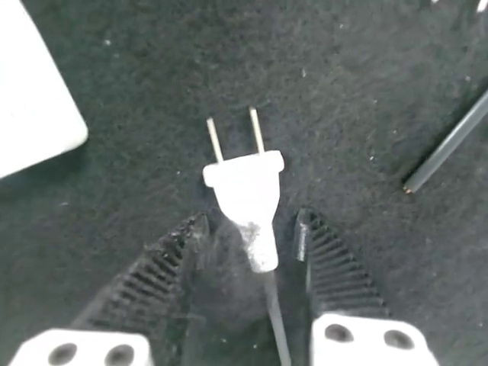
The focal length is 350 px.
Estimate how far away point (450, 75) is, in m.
0.110
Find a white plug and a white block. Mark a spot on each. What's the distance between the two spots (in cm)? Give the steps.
White plug: pixel (244, 191), depth ~ 10.8 cm
White block: pixel (30, 100), depth ~ 9.7 cm
Offset in the image plane ~ 6.5 cm
Depth offset = 10.8 - 9.7 = 1.1 cm
Straight-line distance = sqrt(offset in the image plane**2 + depth offset**2) = sqrt(6.5**2 + 1.1**2) = 6.6 cm
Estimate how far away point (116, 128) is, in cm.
10.5
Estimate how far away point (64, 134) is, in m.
0.099
